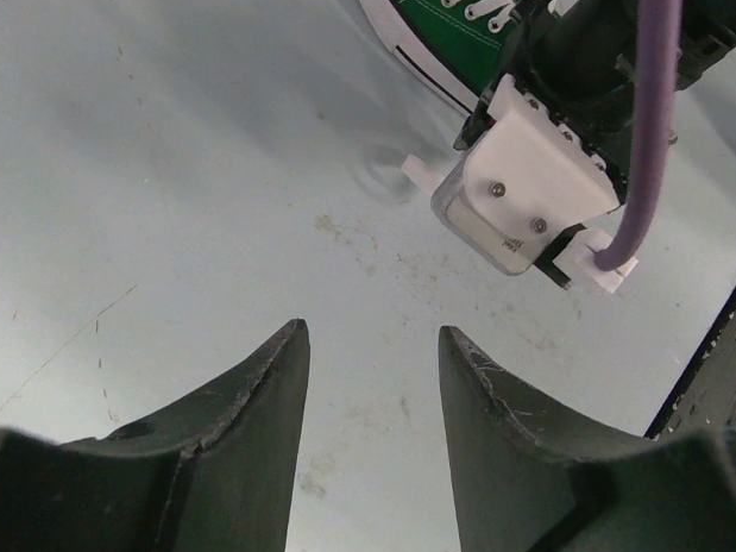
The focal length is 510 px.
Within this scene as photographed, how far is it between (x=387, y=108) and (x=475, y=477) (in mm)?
291

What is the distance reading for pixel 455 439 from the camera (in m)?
0.116

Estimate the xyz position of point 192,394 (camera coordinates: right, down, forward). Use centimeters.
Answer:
(-3.2, 2.1, 9.2)

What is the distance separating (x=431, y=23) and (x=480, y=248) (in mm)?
212

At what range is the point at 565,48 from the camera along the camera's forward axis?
21.0cm

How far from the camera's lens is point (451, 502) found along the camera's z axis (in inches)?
12.35

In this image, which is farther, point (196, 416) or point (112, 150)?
point (112, 150)

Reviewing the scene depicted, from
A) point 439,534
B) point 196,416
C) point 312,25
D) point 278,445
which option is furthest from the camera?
point 312,25

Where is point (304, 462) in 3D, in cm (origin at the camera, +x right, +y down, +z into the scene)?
(-3.6, 10.6, 29.0)

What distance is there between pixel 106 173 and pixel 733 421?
47.7 cm

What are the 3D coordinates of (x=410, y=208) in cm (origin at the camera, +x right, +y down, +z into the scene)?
(2.8, -4.4, 33.8)

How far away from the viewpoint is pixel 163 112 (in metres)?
0.297

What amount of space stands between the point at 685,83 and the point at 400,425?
229mm

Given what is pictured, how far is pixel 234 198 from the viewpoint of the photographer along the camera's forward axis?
0.993 ft

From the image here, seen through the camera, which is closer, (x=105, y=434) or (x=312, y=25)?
(x=105, y=434)

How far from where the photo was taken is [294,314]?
302 millimetres

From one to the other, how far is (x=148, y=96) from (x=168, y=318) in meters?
0.129

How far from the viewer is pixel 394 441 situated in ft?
1.013

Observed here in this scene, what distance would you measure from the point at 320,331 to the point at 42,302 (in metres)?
0.146

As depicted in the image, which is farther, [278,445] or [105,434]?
[105,434]

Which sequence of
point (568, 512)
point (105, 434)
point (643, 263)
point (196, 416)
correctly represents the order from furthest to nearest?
1. point (643, 263)
2. point (105, 434)
3. point (196, 416)
4. point (568, 512)

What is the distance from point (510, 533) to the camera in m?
0.071

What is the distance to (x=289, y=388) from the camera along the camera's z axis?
0.400 feet
